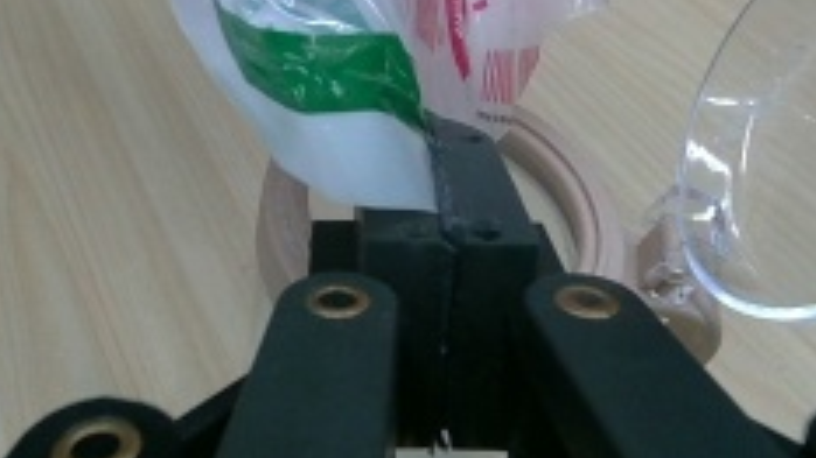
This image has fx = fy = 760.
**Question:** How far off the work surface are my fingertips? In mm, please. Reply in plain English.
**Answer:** The drop is 134 millimetres.

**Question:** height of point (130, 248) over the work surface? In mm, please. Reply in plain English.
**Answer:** It's 0 millimetres up.

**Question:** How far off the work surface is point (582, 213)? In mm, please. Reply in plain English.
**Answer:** Its height is 90 millimetres.

